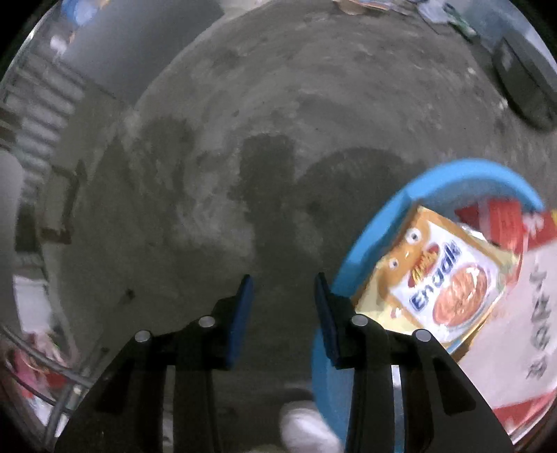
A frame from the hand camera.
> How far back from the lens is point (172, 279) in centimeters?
Estimated at 39.0 centimetres.
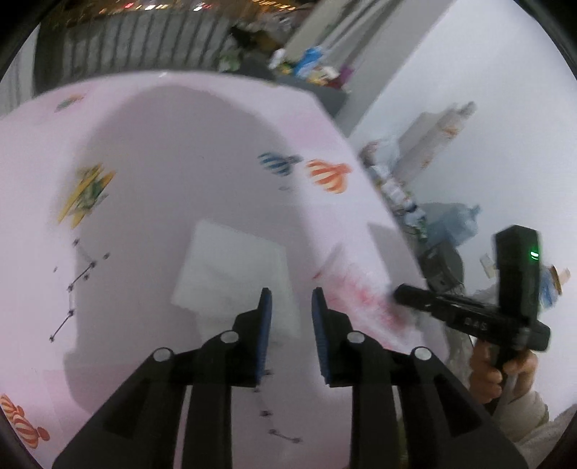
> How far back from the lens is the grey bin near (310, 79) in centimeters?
Estimated at 86.3 centimetres.
